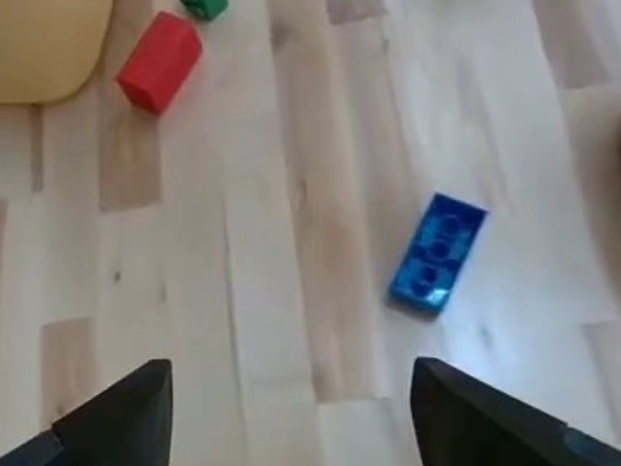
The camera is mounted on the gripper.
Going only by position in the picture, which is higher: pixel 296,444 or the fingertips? the fingertips
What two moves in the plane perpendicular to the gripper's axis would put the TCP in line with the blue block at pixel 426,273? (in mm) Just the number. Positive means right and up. (98, -45)
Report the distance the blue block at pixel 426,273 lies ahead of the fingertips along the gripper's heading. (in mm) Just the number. 204
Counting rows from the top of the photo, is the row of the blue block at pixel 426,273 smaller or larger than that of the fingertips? smaller
